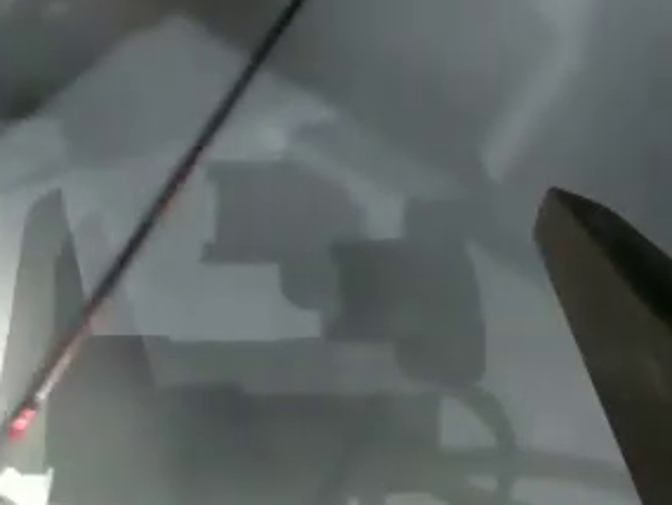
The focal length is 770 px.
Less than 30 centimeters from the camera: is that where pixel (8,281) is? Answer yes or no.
Yes.
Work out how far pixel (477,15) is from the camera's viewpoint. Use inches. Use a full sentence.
Pixel (477,15) is at a depth of 8.9 inches.
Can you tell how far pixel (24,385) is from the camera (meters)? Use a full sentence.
Seen from the camera, pixel (24,385) lies at a depth of 0.166 meters.
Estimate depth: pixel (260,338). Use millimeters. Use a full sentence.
The distance between the lens and pixel (260,338) is 185 millimeters.
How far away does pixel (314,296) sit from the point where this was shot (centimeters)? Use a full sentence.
Along the camera's viewing axis, pixel (314,296) is 19.2 centimeters out.
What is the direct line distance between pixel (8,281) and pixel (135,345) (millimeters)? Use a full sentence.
The actual distance between pixel (8,281) and pixel (135,345) is close to 33 millimeters.
